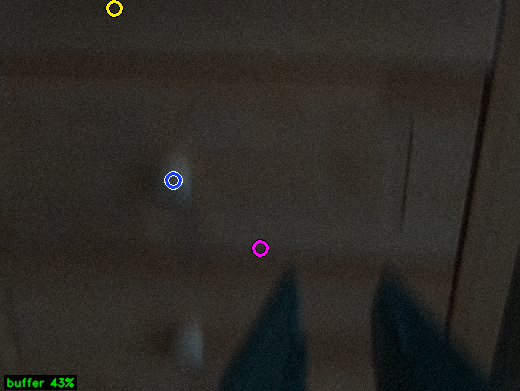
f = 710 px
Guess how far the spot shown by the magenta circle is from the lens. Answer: 47.9 cm
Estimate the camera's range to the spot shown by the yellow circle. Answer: 38.5 cm
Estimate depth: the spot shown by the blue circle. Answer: 43.1 cm
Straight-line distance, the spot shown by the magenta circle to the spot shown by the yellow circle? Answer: 18.6 cm
